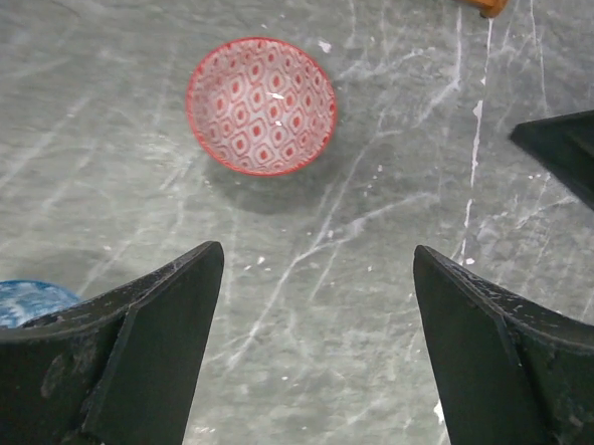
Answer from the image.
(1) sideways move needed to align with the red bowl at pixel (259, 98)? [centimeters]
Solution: That's 5.9 centimeters left.
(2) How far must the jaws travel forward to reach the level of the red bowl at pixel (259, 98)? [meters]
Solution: Around 0.223 meters forward.
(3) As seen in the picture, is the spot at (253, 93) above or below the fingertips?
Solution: In the picture, the spot at (253, 93) is above the fingertips.
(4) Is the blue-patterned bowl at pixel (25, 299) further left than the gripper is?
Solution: Yes.
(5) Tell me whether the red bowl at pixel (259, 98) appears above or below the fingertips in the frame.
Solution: The red bowl at pixel (259, 98) appears above the fingertips in the frame.
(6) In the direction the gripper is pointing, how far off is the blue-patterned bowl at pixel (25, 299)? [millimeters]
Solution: Still 42 millimeters.
